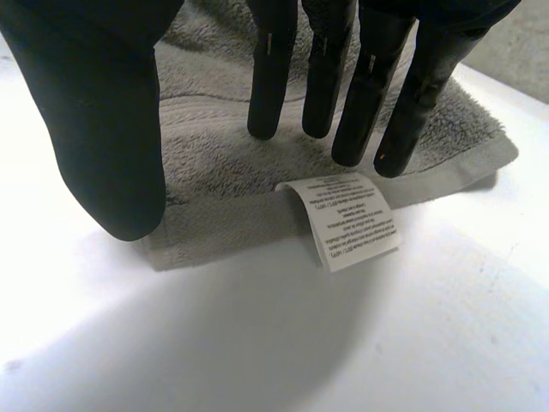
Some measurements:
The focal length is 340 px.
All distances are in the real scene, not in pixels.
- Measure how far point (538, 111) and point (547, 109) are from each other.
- 1 inch
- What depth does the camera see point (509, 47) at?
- The camera is 22 inches from point (509, 47).
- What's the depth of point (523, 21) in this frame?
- Looks like 21 inches.
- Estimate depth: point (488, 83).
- It's about 22 inches away.
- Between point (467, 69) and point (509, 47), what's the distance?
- I get 3 inches.
